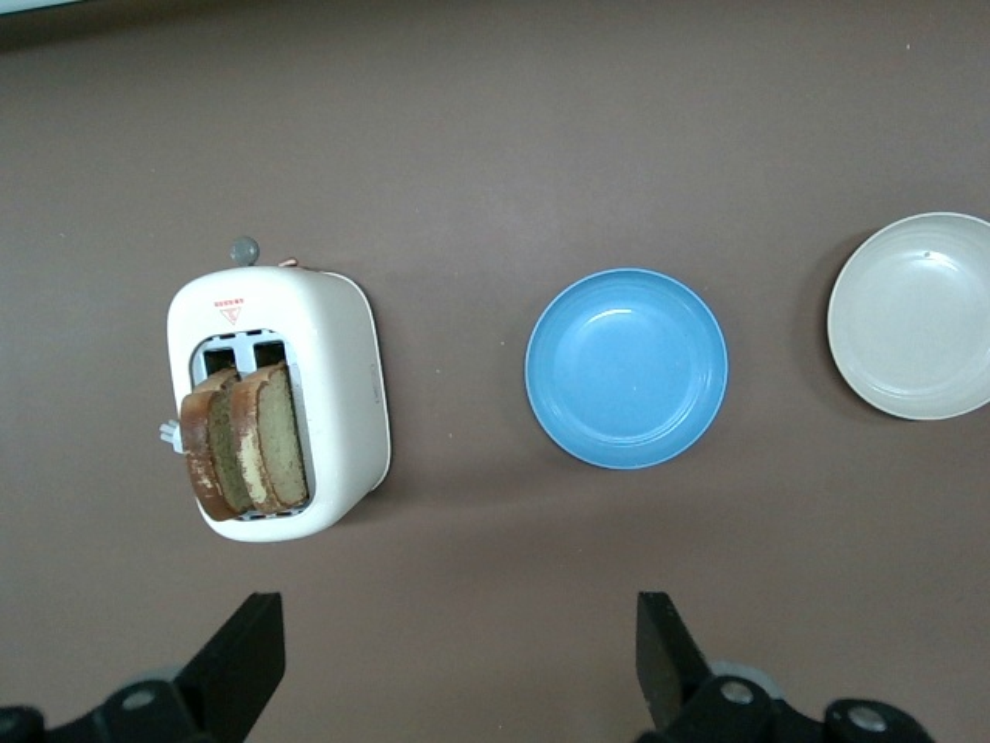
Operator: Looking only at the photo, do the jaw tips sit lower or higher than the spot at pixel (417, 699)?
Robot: The jaw tips are higher in the photo.
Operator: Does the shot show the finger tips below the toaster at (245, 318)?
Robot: Yes.
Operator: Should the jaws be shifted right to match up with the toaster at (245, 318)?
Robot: no
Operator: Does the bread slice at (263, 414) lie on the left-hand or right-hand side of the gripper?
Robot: Going by the photo, left.
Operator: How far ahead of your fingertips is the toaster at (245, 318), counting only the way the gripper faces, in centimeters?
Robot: Around 30.9 centimeters to go.
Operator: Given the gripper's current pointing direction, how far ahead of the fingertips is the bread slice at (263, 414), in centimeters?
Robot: Roughly 26.2 centimeters.
